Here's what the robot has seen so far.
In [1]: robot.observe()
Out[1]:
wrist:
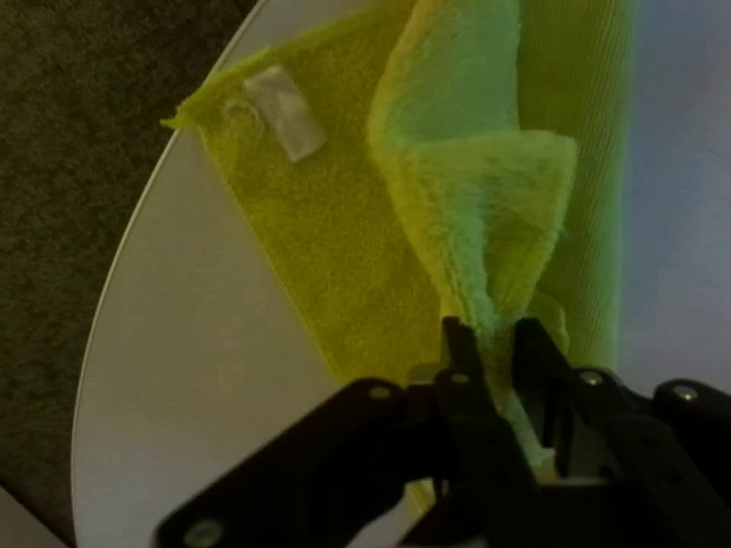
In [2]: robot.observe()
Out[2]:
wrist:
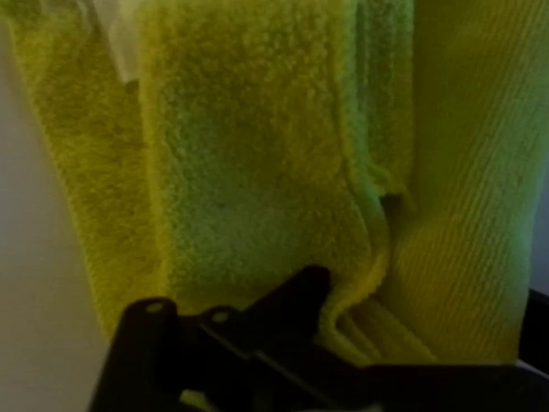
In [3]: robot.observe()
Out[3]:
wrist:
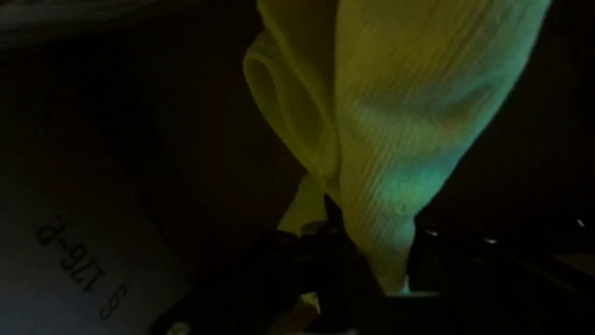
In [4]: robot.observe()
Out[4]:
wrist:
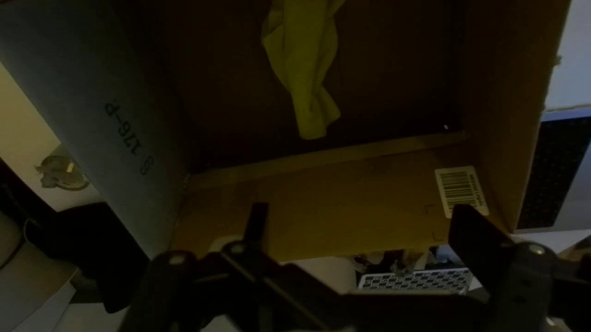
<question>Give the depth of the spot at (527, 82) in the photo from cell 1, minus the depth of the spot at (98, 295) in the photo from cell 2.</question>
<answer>5 cm.</answer>
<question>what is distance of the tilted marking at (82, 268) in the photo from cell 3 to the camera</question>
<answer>30 cm.</answer>
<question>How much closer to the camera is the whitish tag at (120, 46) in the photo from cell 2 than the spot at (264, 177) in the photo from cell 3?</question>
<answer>29 cm.</answer>
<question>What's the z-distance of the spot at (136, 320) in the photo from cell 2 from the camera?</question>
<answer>11 cm.</answer>
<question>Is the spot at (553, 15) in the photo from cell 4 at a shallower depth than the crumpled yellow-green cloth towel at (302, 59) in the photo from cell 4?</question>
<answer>Yes.</answer>
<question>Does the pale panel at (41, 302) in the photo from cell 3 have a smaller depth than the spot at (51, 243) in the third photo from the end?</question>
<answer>No.</answer>
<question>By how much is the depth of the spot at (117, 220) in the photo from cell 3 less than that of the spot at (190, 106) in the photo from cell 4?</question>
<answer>25 cm.</answer>
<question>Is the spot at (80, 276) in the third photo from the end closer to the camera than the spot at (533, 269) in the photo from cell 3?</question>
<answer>No.</answer>
